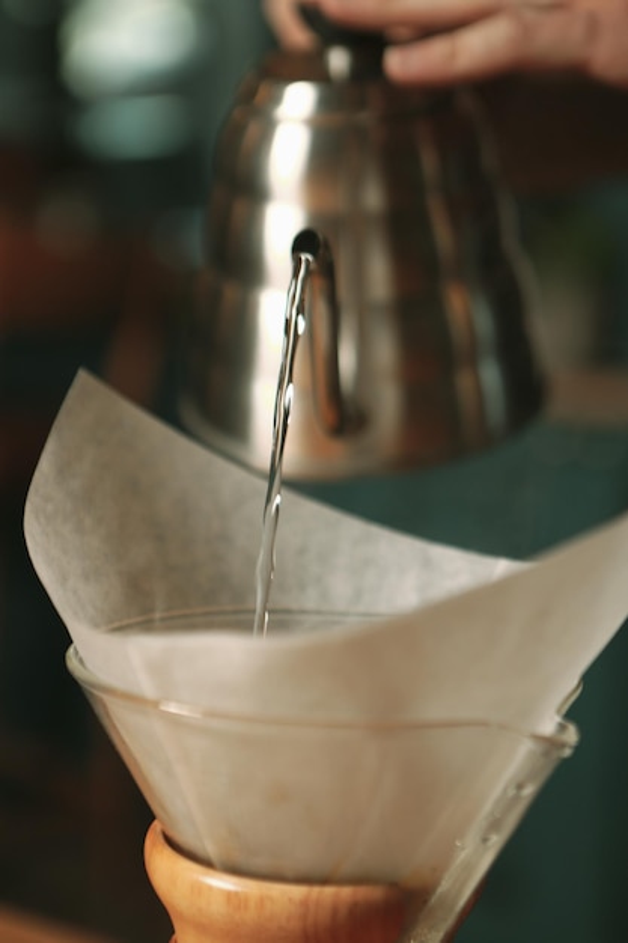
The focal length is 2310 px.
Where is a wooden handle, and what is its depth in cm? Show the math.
Location: (271, 904)
Endpoints: (154, 886), (410, 922)
Apparent size = √((410 - 154)² + (922 - 886)²) = 259 px
Actual size ≈ 6.7 cm
Depth = focal length · actual size / apparent size = 2310 · 6.7 / 259 = 59.8 cm
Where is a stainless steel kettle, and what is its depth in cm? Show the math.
Location: (380, 259)
Endpoints: (332, 33), (383, 470)
Apparent size = √((383 - 332)² + (470 - 33)²) = 440 px
Actual size ≈ 15.9 cm
Depth = focal length · actual size / apparent size = 2310 · 15.9 / 440 = 83.5 cm
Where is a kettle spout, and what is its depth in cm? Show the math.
Location: (323, 330)
Endpoints: (306, 229), (339, 434)
Apparent size = √((339 - 306)² + (434 - 229)²) = 208 px
Actual size ≈ 7.2 cm
Depth = focal length · actual size / apparent size = 2310 · 7.2 / 208 = 80.0 cm
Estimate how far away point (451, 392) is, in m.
0.838
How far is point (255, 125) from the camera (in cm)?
84.1
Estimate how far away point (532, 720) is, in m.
0.601
